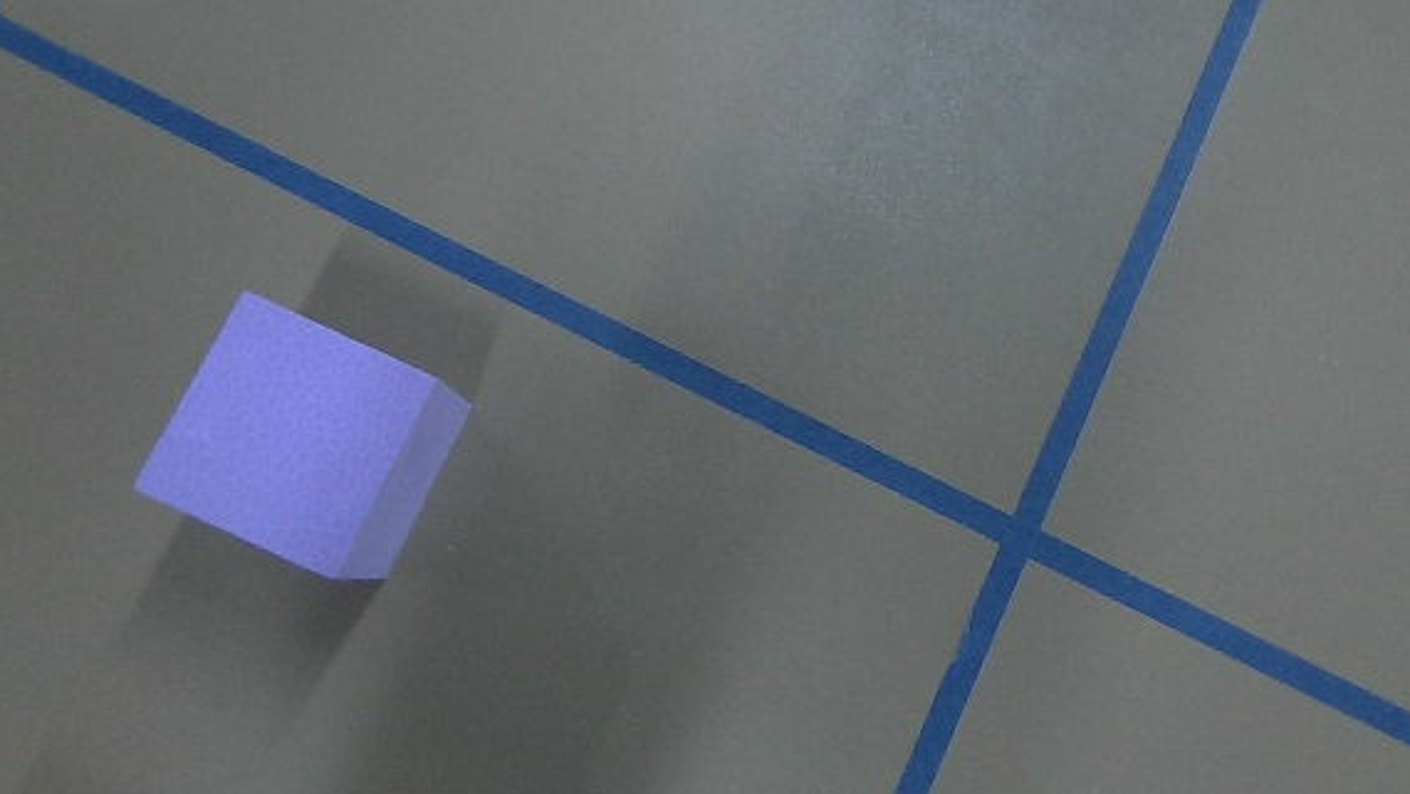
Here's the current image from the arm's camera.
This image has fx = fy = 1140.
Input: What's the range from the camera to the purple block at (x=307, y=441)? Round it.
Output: 31 cm
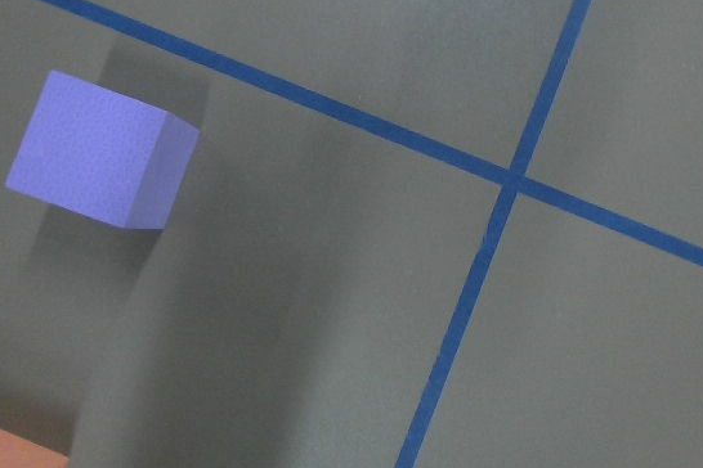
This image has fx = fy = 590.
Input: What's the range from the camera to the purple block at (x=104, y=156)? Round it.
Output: 29 cm
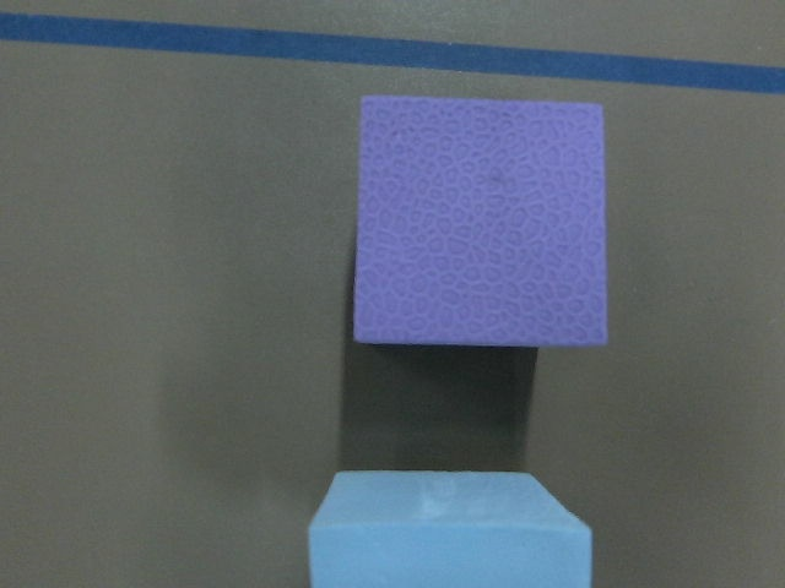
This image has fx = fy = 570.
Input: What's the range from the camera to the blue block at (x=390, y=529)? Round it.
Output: 12 cm
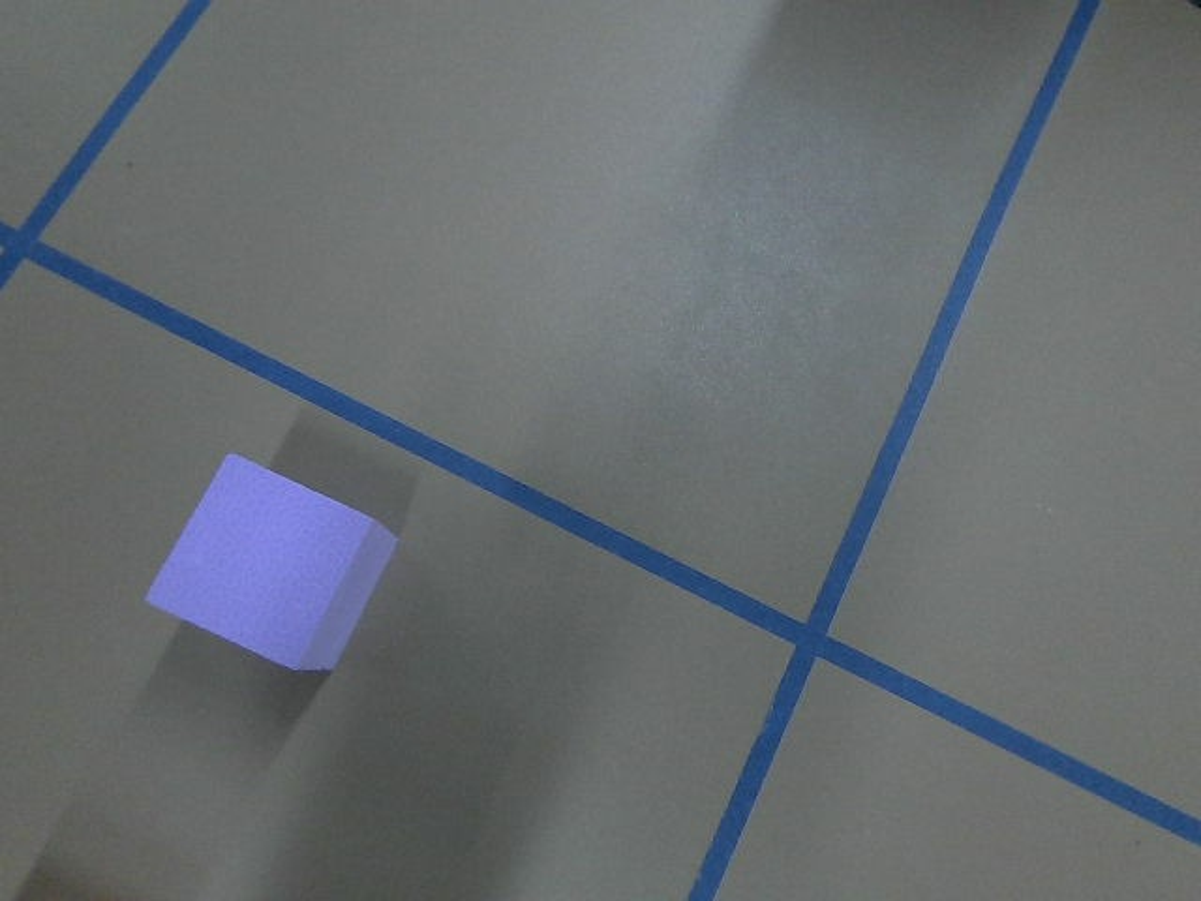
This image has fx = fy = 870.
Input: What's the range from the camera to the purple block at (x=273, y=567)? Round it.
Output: 31 cm
